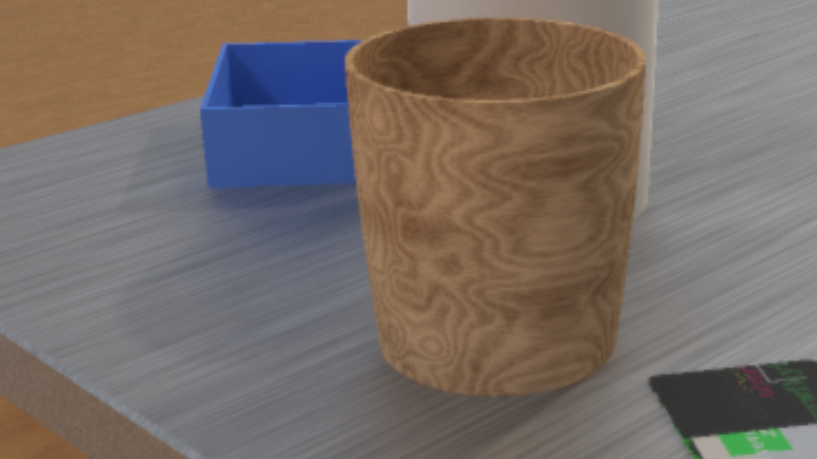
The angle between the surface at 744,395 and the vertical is 90°.
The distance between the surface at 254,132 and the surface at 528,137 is 21 cm.
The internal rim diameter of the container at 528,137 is 8 cm.
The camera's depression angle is 23°.
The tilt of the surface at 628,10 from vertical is 0°.
